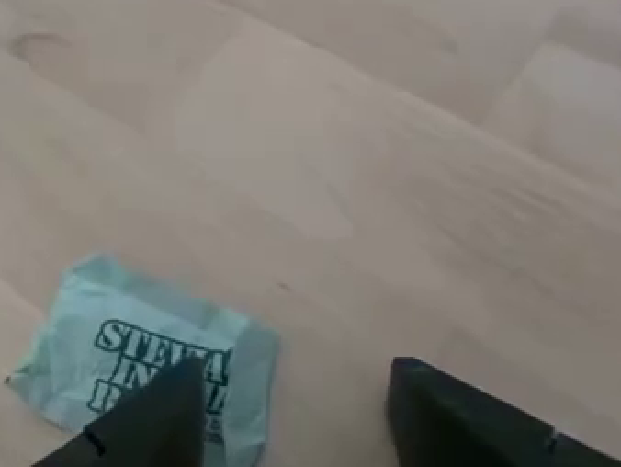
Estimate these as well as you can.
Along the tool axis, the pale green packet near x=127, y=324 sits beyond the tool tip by 0.6 inches.
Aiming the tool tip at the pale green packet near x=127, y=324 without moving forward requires 1.3 inches left and 0.2 inches up.
